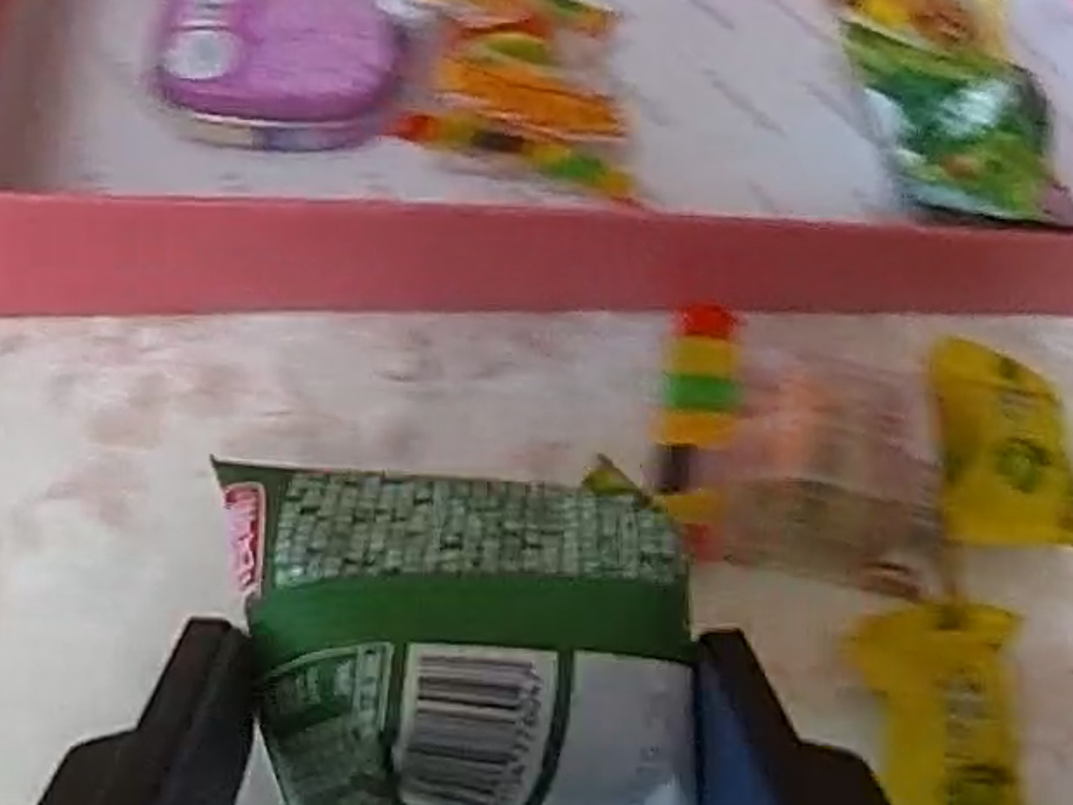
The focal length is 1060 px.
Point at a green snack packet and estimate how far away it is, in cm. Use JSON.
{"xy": [959, 126], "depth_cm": 19.3}
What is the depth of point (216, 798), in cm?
10.1
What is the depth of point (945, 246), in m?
0.18
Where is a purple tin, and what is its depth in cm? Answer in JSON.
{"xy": [273, 47], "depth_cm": 19.2}
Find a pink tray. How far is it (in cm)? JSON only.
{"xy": [61, 235], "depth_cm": 15.6}
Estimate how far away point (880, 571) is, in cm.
16.2
